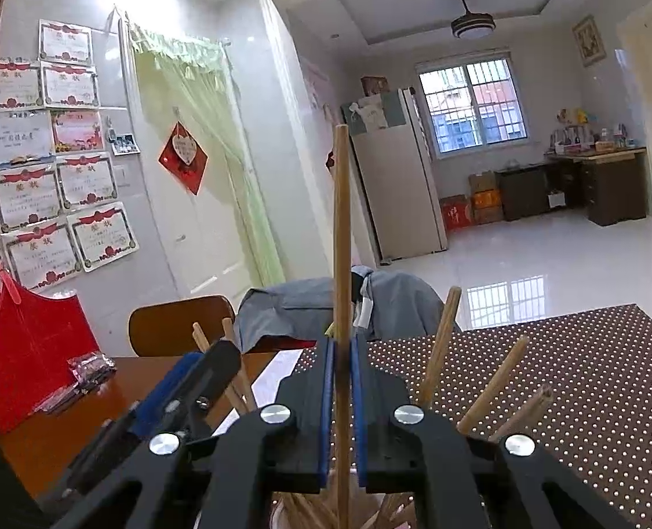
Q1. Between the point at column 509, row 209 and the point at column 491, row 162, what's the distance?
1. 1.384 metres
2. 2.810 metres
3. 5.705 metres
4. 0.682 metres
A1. 4. 0.682 metres

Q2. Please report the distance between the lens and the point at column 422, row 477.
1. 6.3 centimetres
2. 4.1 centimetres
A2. 1. 6.3 centimetres

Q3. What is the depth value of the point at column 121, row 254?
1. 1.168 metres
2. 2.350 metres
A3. 1. 1.168 metres

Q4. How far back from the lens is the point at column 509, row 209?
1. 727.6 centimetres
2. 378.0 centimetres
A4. 2. 378.0 centimetres

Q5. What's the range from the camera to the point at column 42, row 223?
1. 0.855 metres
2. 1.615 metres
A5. 1. 0.855 metres

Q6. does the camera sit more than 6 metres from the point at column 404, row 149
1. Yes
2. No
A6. 2. No

